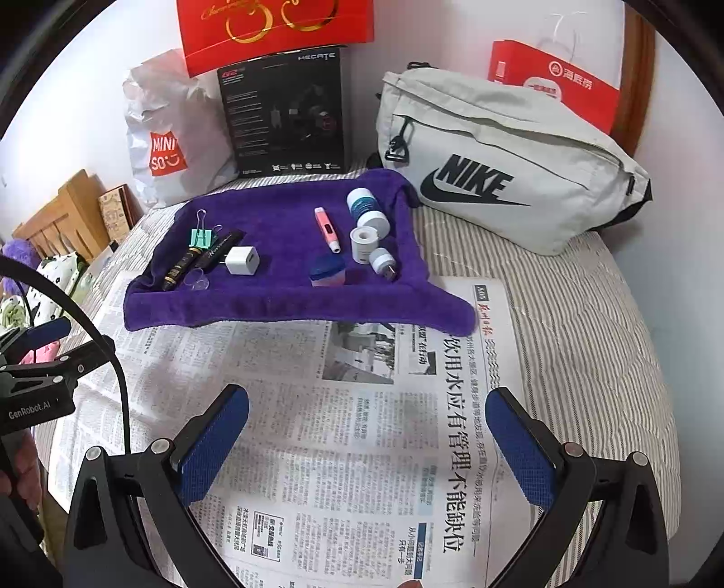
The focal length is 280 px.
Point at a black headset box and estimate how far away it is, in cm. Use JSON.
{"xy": [285, 102], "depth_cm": 34.3}
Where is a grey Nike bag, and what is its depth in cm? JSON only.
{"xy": [503, 158], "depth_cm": 27.0}
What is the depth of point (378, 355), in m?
0.242
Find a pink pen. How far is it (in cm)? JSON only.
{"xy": [322, 219], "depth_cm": 33.2}
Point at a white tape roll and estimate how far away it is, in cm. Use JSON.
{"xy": [365, 239], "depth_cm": 28.4}
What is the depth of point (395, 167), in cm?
35.7
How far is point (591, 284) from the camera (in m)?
0.295
